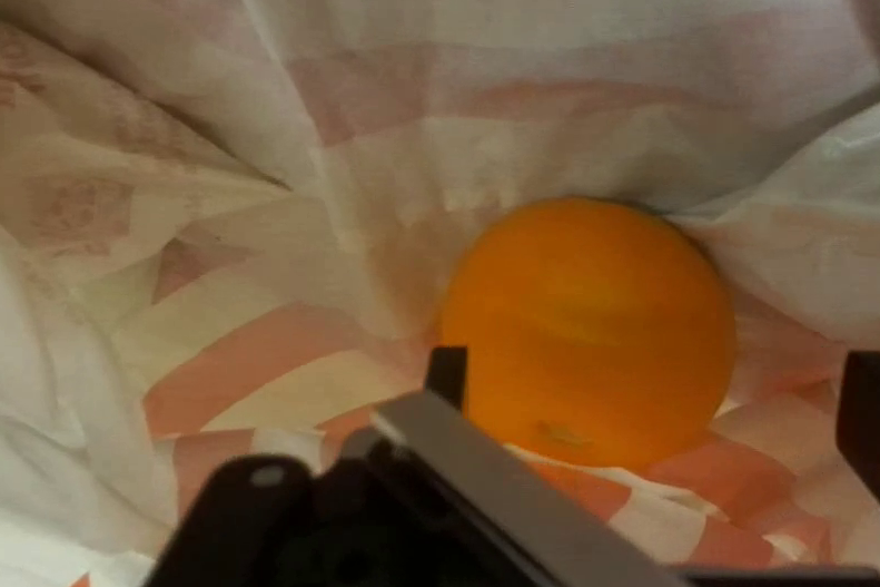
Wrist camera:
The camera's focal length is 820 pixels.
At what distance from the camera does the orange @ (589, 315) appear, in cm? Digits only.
20.1
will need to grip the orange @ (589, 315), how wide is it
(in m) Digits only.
0.077
